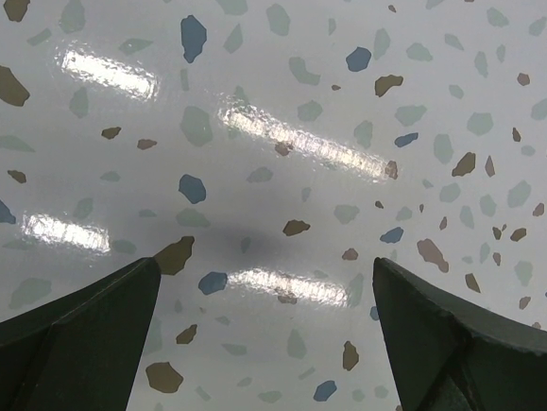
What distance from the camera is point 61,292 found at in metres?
0.180

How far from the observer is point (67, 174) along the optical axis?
0.174 m

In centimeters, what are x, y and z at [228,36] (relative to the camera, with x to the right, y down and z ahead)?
(-2.2, -8.4, 18.3)

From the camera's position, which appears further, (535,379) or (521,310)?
(521,310)

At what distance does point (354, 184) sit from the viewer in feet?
0.689

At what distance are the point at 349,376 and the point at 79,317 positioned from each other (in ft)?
0.601

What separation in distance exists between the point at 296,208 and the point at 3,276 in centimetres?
14.5

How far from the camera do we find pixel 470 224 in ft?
0.768

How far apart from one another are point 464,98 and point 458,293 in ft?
0.411

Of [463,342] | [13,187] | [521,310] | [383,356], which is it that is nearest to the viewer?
[463,342]

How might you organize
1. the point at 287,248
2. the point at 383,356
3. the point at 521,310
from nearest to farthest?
the point at 287,248 < the point at 383,356 < the point at 521,310

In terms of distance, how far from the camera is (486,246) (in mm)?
239

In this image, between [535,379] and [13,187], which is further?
[13,187]

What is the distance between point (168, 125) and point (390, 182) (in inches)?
5.04

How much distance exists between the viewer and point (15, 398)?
0.070m

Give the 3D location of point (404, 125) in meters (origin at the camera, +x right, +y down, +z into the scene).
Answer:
(0.077, -0.047, 0.213)

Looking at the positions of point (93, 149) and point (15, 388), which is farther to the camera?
point (93, 149)

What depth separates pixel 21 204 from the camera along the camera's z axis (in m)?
0.171

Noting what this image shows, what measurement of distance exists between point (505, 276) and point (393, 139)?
13.1 cm

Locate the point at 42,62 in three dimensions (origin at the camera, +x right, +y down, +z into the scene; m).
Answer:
(-0.103, -0.064, 0.166)

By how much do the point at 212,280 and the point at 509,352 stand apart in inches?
6.16

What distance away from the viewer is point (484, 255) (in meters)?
0.240

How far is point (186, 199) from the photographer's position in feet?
0.619
